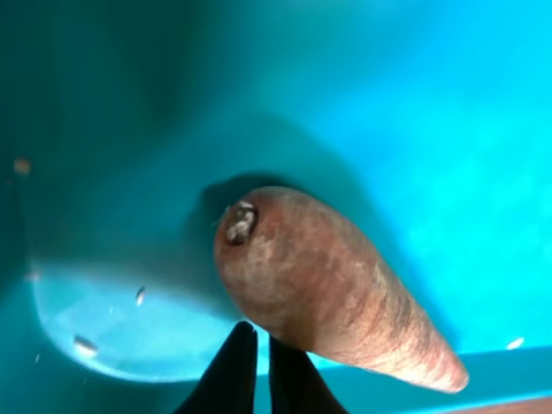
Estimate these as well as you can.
Can you tell how far point (84,366) is from the camera, in centimetres? Just the number. 10
I need the actual distance from point (317,31) to point (545,41), not the on-screen one. Give it in centimetres. Just the number. 5
Okay, point (186,370) versus point (545,41): which one's closer to the camera? point (545,41)
Is it the case that point (543,147) is closer to the camera than point (370,27)? No.
What depth does the camera see point (437,114) at, in centimetres? Just the number. 8
I'd like the distance from the camera to point (317,31). Give it in centimetres. Just the number. 6
If I drew a straight line from point (370,27) to point (186,370), how long would it be, in centimetres? Just the number. 11
